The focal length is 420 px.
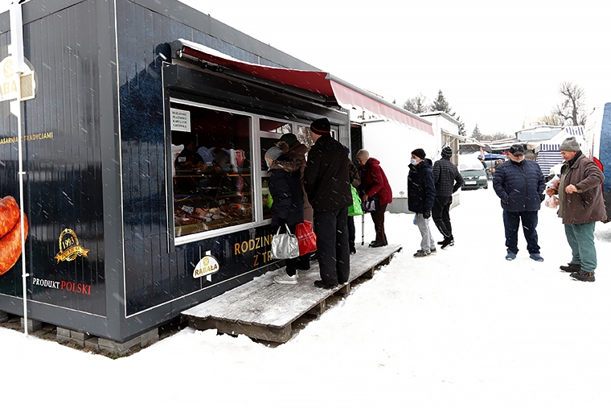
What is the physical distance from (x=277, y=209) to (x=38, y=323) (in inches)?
101

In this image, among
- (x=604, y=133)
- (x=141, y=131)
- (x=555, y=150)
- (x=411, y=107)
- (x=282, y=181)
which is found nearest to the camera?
(x=141, y=131)

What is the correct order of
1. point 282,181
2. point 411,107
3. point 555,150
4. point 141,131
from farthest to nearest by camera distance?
point 411,107
point 555,150
point 282,181
point 141,131

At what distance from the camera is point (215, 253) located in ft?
14.6

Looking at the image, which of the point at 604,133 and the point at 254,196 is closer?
the point at 254,196

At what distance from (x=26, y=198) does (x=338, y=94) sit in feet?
10.4

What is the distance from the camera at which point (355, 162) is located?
9.94 metres

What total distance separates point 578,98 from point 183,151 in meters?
57.9

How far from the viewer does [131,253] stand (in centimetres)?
355

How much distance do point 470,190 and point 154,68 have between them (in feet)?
71.4

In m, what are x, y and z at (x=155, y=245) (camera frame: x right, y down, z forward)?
(-1.34, 0.37, 3.77)

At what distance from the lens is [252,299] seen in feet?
13.7

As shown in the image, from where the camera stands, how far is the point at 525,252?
718 centimetres

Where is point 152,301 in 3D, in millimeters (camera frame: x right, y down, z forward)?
(-1354, 860, 3748)

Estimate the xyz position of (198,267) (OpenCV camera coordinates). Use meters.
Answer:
(-1.07, 0.64, 4.25)

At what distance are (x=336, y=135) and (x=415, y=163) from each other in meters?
1.52

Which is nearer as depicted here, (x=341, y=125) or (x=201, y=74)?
(x=201, y=74)

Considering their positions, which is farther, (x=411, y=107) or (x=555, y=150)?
(x=411, y=107)

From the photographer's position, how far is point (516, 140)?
37.9m

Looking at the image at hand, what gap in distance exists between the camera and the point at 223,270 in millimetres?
4569

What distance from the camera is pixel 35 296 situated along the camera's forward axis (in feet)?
13.5

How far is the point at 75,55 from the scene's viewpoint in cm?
366

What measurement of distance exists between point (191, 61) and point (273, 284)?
2487mm
